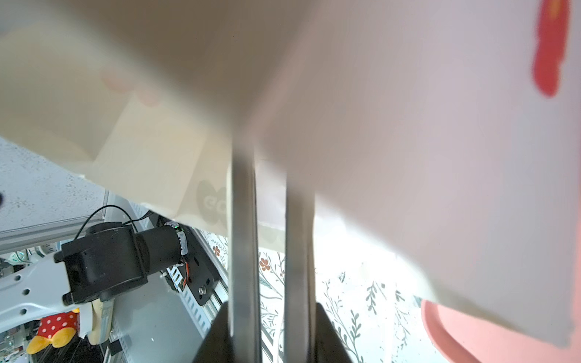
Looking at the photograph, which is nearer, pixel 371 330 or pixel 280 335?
pixel 371 330

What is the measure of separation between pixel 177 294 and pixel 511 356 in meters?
0.44

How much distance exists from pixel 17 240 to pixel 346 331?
2.256 ft

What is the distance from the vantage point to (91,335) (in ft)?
2.02

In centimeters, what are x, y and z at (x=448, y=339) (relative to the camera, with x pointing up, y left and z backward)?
(-11.1, -11.8, -19.7)

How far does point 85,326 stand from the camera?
1.922ft

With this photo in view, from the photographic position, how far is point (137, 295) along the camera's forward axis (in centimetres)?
53.7

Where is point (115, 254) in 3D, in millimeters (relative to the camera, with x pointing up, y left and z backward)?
(-85, 219, -295)

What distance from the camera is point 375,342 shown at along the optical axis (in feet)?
0.77

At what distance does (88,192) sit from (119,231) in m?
0.38

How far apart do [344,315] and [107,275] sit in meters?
0.28

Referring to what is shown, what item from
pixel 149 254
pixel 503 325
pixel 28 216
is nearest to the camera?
pixel 503 325

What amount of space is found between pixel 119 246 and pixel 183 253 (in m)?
0.10

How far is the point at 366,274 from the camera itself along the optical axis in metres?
0.23

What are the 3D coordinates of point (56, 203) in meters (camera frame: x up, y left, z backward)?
(-0.046, 0.540, -0.532)

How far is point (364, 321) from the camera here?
0.24 m

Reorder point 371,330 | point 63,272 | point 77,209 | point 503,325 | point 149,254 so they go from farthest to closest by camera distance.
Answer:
point 77,209, point 149,254, point 63,272, point 371,330, point 503,325

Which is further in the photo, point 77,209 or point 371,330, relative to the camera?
point 77,209

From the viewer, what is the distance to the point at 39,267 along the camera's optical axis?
257 mm

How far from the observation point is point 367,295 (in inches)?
9.26

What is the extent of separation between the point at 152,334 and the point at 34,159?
0.41 m

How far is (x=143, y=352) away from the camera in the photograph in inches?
21.49

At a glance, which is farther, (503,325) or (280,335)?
(280,335)
